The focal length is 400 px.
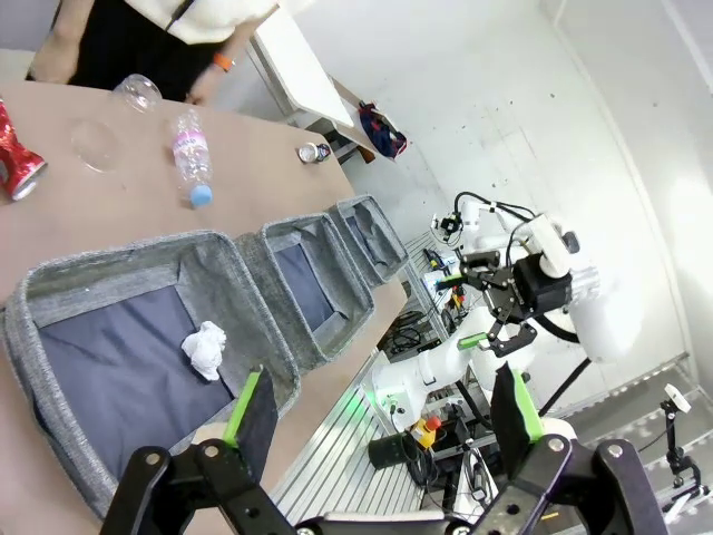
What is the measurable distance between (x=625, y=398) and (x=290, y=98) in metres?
4.16

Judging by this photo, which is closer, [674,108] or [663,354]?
[674,108]

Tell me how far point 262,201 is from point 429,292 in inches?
59.12

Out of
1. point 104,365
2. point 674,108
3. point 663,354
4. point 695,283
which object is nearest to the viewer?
point 104,365

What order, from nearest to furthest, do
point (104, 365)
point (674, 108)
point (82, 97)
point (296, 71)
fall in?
point (104, 365) → point (82, 97) → point (296, 71) → point (674, 108)

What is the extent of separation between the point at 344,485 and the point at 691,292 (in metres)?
3.62

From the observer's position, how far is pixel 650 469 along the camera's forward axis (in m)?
2.33

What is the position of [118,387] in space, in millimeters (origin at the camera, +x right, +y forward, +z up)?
(-236, 335, -111)

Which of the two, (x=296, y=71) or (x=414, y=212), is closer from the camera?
(x=296, y=71)

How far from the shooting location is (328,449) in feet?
2.66

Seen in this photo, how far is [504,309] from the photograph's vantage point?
1.667ft

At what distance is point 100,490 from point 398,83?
4.08 metres

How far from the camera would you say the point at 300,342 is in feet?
1.81

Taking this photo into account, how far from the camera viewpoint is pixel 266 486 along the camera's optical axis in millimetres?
455

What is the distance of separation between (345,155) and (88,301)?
11.631ft

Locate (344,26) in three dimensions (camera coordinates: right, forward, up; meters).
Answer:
(-0.122, 2.696, 1.892)

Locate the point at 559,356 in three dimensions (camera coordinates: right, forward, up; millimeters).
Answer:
(2013, 3698, -833)

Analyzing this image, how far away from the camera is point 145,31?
1.919 ft

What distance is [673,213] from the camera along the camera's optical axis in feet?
8.66

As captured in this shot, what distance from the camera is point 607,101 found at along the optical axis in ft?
9.71

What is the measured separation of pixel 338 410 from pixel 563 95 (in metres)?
3.63

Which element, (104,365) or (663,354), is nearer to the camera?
(104,365)

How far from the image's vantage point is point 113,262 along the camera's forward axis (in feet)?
1.10
